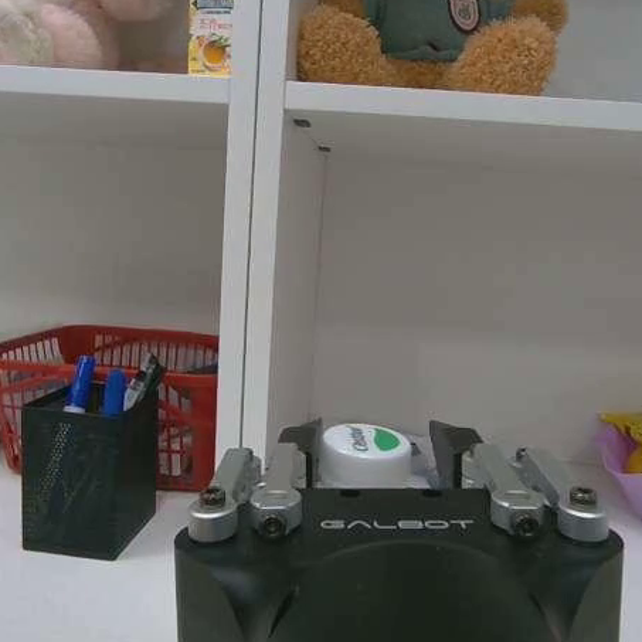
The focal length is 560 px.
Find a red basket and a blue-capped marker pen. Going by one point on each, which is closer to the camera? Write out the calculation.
Red basket: pixel (31, 366), depth ≈ 46.9 cm
Blue-capped marker pen: pixel (112, 404), depth ≈ 38.5 cm
Comparison: 38.5 < 46.9
Closer: blue-capped marker pen
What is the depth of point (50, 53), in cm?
41.2
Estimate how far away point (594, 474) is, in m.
0.613
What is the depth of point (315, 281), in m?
0.615
